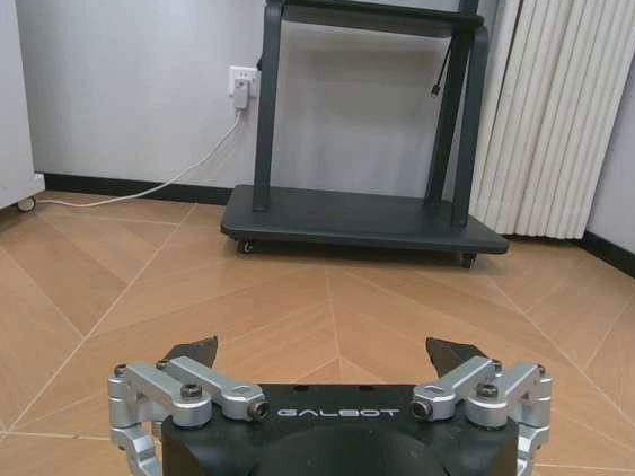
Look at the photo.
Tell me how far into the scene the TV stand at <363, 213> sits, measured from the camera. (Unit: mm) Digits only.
1194

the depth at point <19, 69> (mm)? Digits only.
1055

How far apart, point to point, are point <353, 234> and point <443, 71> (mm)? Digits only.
570

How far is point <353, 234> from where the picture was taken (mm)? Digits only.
1032

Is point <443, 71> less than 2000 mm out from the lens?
yes

